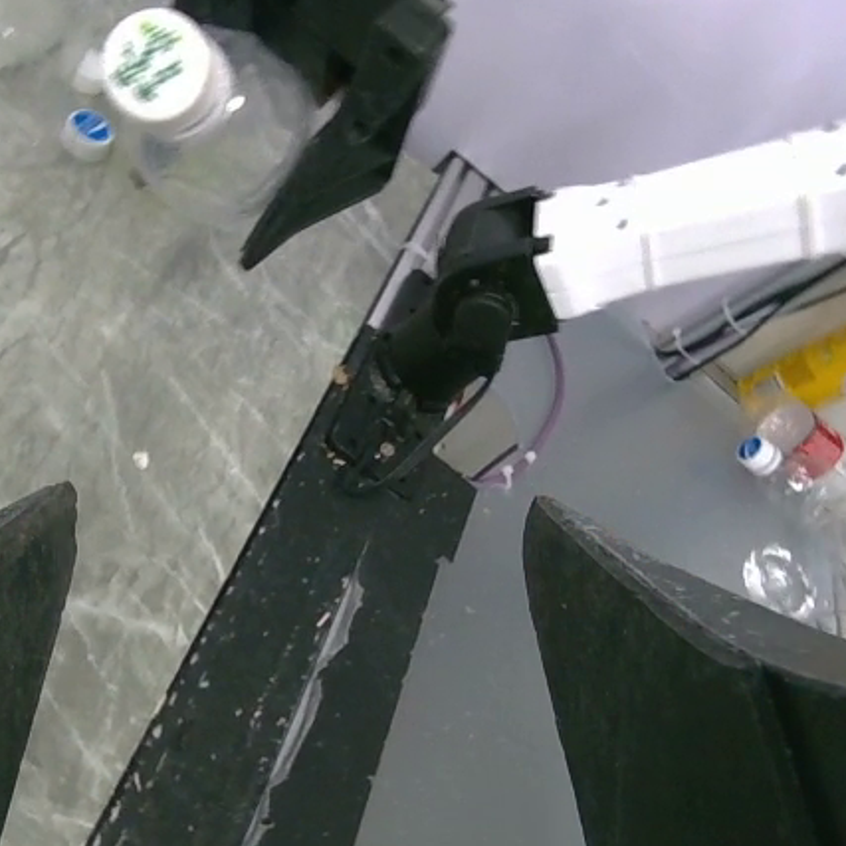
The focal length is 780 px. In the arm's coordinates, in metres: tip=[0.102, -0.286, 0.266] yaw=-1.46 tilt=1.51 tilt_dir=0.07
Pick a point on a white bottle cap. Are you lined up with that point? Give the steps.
White bottle cap: at (88, 133)
Going straight down, the gripper lands at: (19, 752)
Offset right in the image ≈ -0.049 m (measured parallel to the ground, though from here the point appears right of the landing spot)
Offset up in the image ≈ 0.356 m
Image right, in the arm's axes = (cos(yaw), sin(yaw)) = (cos(-1.46), sin(-1.46)) = (0.111, -0.994)
Image up, in the arm's axes = (-sin(yaw), cos(yaw)) = (0.994, 0.111)
Move = offset right × image right + offset up × image up = -0.049 × (0.111, -0.994) + 0.356 × (0.994, 0.111) = (0.348, 0.088) m
New position = tip + move = (0.102, -0.286) + (0.348, 0.088) = (0.450, -0.198) m
Length of the move = √(0.348² + 0.088²) = 0.359 m
Lined up (within 0.02 m)? 0.359 ≥ 0.02, so no
